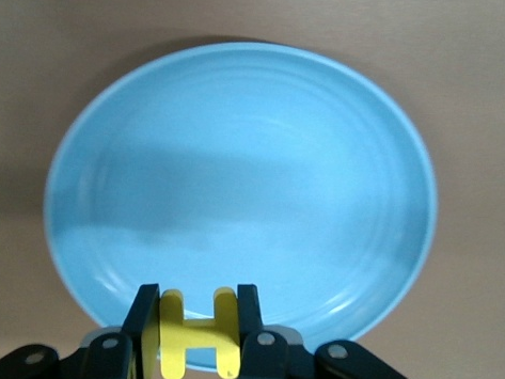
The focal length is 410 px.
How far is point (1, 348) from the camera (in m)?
0.27
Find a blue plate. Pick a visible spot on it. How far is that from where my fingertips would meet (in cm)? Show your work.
Where the fingertips would meet: pixel (198, 304), depth: about 16.4 cm
Blue plate: pixel (231, 163), depth: about 21.6 cm
Ahead = object depth - fingertip depth = 21.6 - 16.4 = 5.2 cm
Right of the fingertips: about 1.4 cm
Down from the fingertips: about -5.5 cm
Straight-line distance = sqrt(ahead^2 + right^2 + down^2) = sqrt(5.2^2 + 1.4^2 + (-5.5)^2) = 7.7 cm
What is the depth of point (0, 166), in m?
0.22
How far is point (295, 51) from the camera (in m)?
0.18
